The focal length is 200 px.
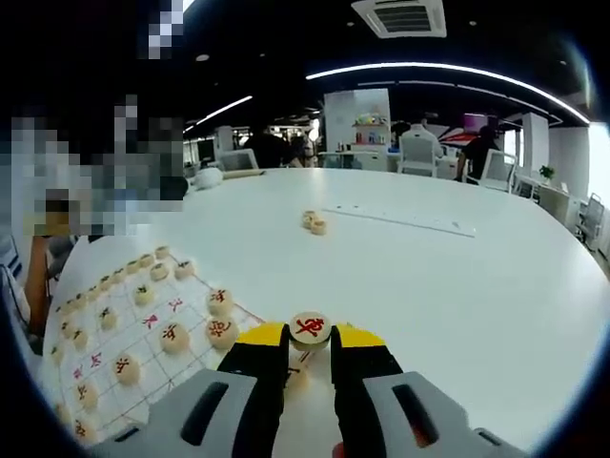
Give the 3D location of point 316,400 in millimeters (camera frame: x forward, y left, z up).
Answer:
(89, -5, -102)

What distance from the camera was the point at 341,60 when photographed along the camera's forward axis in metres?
2.734

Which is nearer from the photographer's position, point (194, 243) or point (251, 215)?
point (194, 243)

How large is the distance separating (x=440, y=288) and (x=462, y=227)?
0.193 m

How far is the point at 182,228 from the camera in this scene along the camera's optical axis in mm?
367

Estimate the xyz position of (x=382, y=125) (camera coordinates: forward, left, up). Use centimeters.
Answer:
(324.3, -139.0, 198.2)

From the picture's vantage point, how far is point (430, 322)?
0.131m

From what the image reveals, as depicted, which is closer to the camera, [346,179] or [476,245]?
[476,245]

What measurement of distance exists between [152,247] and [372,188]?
55.6cm

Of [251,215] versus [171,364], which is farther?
[251,215]

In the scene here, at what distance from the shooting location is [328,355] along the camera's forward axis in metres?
0.121

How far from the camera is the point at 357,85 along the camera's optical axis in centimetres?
400.8

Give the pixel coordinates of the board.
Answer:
(143, 334)

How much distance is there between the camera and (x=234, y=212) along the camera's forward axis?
43.3 centimetres

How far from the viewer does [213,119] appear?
4.524m

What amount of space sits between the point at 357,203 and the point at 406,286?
27.3cm

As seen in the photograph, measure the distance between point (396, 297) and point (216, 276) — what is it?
0.195 m

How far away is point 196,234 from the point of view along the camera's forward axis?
1.098 feet
